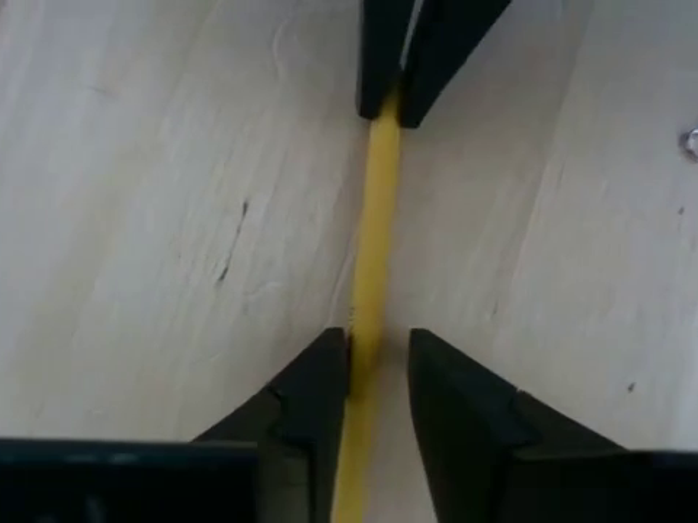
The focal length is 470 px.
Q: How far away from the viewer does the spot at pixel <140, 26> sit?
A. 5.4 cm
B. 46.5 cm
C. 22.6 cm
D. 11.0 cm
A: D
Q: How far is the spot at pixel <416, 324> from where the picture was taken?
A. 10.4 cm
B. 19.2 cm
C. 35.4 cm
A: A
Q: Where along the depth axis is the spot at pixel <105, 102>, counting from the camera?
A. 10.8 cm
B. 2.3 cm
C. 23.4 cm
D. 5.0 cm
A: A
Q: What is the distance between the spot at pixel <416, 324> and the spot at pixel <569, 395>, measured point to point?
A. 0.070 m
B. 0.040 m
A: B
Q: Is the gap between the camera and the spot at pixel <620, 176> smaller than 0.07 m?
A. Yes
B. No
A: B
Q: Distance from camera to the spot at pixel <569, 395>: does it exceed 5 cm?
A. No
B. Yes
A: B
